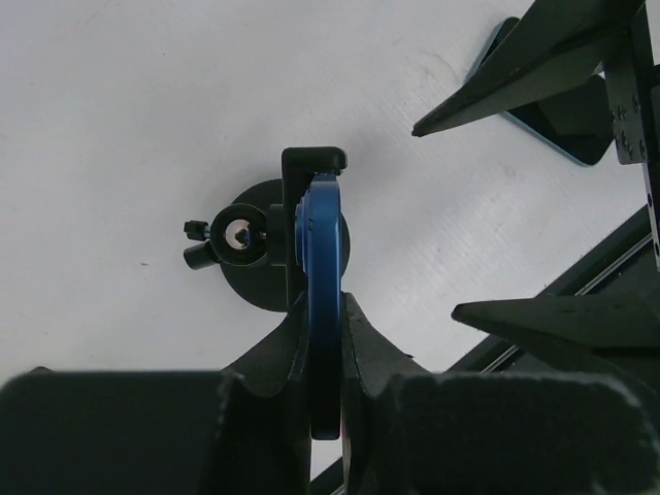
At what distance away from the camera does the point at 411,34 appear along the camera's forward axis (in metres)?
0.346

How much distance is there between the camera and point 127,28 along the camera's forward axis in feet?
1.080

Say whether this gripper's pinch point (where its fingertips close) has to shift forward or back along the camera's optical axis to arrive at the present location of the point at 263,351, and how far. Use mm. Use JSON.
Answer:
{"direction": "back", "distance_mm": 59}

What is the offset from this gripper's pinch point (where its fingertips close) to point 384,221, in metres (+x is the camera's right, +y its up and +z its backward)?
(0.049, 0.047, -0.222)

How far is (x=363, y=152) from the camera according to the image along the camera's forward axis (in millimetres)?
360

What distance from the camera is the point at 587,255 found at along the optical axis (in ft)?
1.285

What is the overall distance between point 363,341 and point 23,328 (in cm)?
40.1

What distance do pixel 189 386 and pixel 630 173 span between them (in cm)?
46.2

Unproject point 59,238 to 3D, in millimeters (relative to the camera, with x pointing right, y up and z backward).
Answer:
(-242, 14, -355)

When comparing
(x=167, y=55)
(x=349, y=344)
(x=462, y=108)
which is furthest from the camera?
(x=167, y=55)

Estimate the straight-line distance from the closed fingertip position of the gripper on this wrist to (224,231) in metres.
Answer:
0.104

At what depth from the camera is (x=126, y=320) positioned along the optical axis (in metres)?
0.372

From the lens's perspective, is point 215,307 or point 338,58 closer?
point 338,58

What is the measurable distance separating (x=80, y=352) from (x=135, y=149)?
19.6cm

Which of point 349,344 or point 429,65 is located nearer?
point 349,344

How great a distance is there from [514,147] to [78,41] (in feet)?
1.261

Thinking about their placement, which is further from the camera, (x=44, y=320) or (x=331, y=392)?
(x=44, y=320)

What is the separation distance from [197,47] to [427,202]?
0.783ft

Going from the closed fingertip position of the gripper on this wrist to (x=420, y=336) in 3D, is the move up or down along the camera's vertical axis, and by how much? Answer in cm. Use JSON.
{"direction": "down", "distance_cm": 6.3}

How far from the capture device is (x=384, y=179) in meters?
0.365

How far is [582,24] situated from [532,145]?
28.1 centimetres

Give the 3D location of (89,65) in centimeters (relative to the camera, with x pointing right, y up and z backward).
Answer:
(-20.2, 15.6, -33.2)

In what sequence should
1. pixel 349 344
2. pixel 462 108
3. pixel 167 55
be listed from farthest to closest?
pixel 167 55 → pixel 462 108 → pixel 349 344

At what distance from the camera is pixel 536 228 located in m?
0.383

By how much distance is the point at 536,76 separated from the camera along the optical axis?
5.47 inches

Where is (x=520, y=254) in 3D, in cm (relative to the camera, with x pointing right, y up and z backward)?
(18.0, 0.0, -38.6)

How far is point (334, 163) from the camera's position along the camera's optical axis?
0.159m
